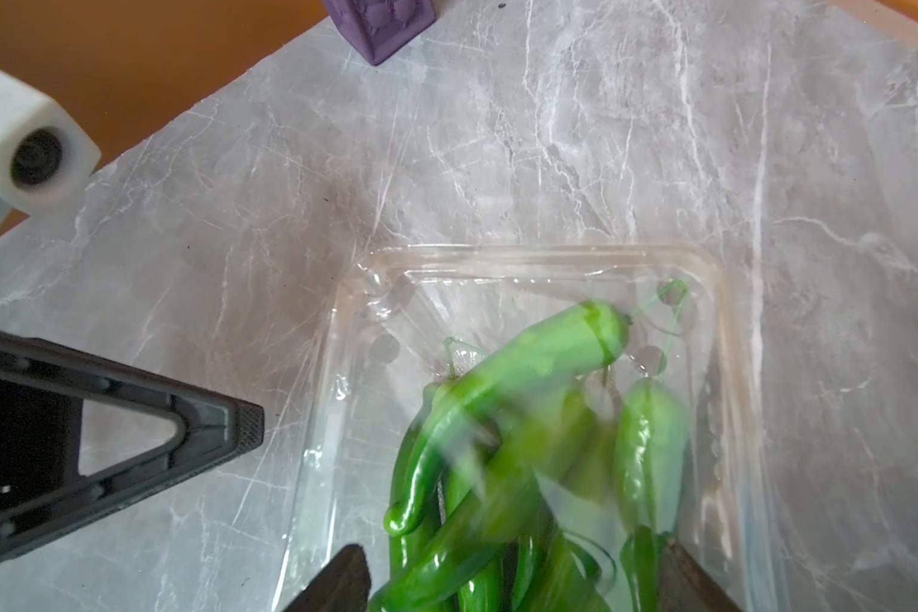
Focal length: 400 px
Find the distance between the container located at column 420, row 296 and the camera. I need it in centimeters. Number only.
20.9

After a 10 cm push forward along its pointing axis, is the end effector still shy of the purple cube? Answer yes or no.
Yes.

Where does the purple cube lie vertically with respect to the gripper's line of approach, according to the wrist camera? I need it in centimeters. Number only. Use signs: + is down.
-14.4

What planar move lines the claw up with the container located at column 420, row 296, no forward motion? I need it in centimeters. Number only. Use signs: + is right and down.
-4.8, -1.3

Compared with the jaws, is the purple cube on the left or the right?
left

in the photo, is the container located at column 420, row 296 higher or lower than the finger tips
Higher.

